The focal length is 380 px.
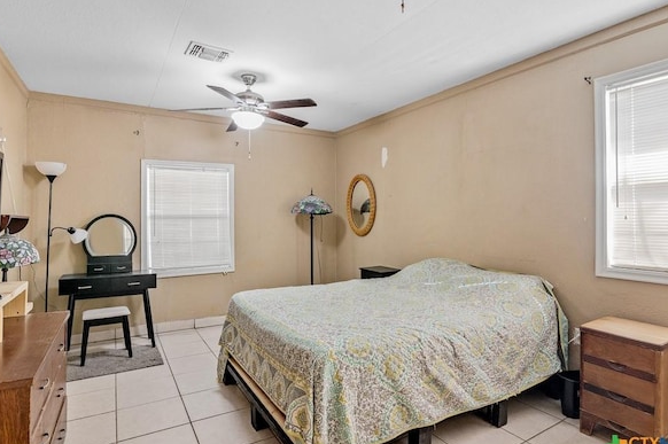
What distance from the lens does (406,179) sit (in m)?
4.54

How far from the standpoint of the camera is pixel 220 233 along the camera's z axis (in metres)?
5.06

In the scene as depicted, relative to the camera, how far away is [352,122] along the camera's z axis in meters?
5.31

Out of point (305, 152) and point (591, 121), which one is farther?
point (305, 152)

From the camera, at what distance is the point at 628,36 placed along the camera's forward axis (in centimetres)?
261

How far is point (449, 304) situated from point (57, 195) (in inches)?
165

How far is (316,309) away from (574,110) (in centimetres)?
249

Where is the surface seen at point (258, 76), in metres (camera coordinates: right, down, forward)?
(-0.70, -1.37, 3.57)

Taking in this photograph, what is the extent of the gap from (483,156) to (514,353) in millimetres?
1865

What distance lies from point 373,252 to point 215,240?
212 cm

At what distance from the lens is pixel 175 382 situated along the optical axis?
128 inches

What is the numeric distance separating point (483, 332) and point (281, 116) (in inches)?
100

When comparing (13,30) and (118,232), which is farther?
(118,232)

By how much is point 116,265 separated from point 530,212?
4267mm

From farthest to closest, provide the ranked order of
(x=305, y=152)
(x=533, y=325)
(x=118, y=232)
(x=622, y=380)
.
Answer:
(x=305, y=152) > (x=118, y=232) > (x=533, y=325) > (x=622, y=380)

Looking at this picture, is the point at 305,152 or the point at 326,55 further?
the point at 305,152

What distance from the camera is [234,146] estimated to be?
16.9 ft

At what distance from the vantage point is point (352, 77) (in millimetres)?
3659

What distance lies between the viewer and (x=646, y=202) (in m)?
2.55

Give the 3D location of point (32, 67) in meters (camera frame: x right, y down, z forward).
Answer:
(-2.63, -1.35, 3.35)

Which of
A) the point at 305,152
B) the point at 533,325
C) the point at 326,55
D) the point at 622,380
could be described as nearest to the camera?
the point at 622,380

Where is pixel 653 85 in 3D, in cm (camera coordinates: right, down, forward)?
(214, -91, 252)

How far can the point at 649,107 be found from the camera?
99.9 inches
